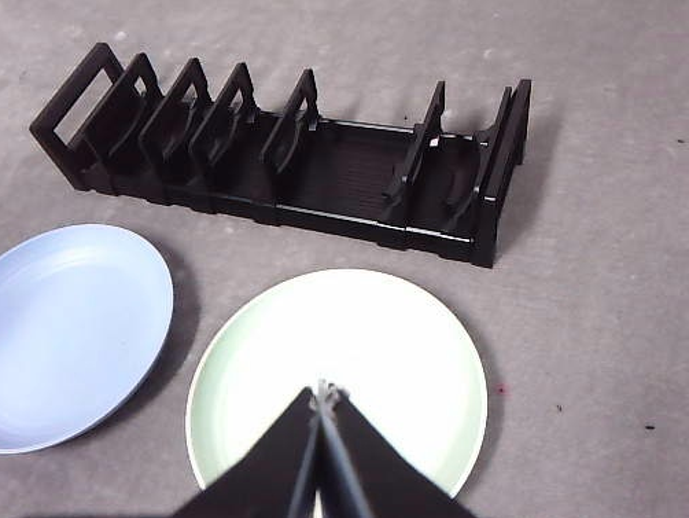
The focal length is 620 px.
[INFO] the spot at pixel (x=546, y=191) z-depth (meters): 0.506
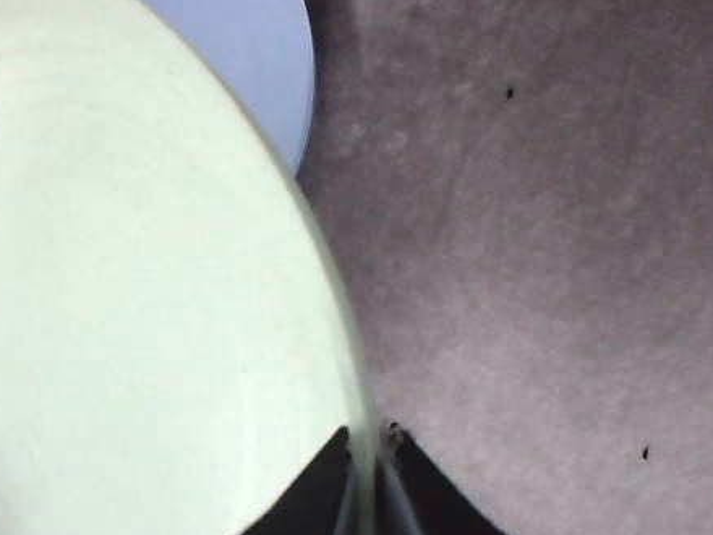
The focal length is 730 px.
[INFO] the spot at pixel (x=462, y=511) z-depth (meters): 0.097
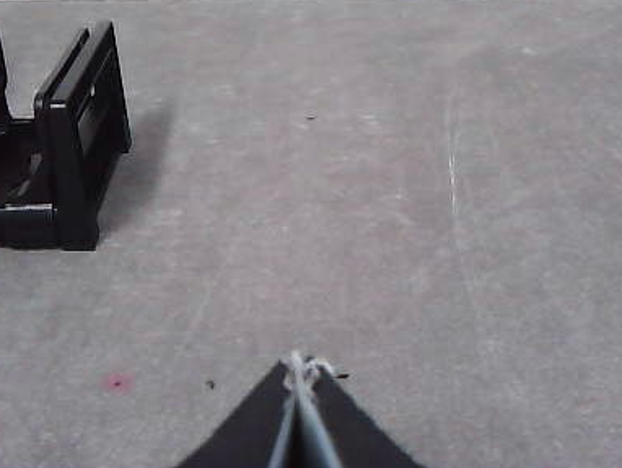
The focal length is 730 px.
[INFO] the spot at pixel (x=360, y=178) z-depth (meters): 0.433
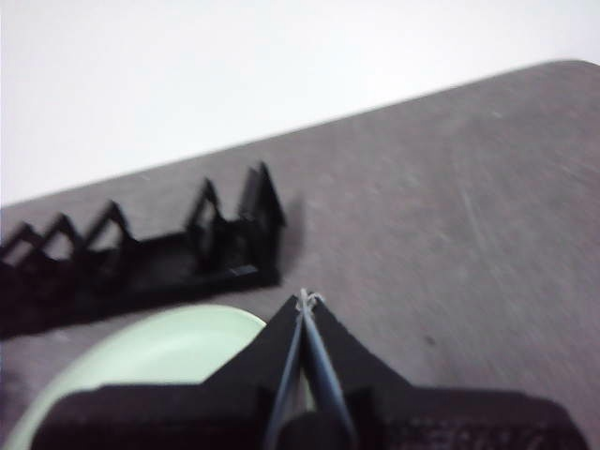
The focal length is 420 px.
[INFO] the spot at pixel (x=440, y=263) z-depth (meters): 0.368
